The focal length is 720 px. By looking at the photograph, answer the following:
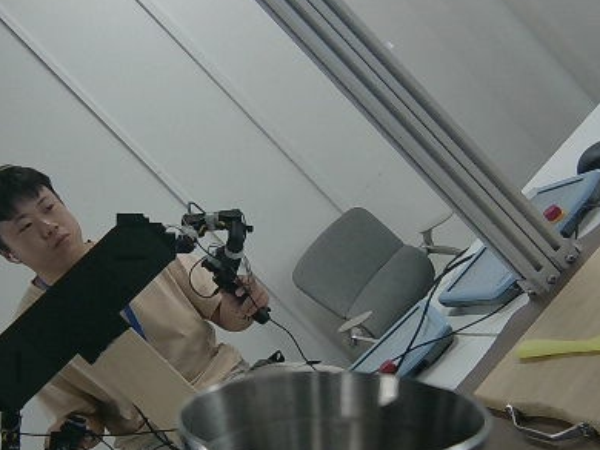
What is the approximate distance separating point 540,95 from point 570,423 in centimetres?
259.1

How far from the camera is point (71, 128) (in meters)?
2.61

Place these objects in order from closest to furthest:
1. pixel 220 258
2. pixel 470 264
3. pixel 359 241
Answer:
pixel 470 264, pixel 220 258, pixel 359 241

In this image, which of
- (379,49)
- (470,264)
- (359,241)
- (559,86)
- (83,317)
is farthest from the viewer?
(559,86)

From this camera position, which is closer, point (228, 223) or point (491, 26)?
point (228, 223)

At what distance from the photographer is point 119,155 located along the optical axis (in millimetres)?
2635

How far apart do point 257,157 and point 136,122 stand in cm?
47.4

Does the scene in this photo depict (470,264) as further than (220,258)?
No

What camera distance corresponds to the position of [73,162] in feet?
8.49

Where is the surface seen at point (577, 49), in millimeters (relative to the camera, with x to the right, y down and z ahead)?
(1014, -639, 2718)

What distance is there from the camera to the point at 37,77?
8.544 feet

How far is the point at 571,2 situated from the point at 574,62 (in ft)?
0.78

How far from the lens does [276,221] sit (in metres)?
2.76

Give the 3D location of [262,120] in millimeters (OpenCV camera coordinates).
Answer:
(-147, -403, 2801)

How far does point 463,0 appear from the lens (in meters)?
2.87

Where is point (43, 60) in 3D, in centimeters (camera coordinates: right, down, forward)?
(-93.1, -59.7, 261.1)

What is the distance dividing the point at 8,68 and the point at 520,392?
7.967 feet

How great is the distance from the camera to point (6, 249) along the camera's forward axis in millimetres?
1651

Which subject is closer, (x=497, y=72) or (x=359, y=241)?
(x=359, y=241)

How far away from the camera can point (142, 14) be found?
2742 millimetres

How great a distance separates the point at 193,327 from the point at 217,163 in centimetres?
105.9

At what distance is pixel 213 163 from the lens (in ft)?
8.94

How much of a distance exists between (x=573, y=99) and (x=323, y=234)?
3.681ft
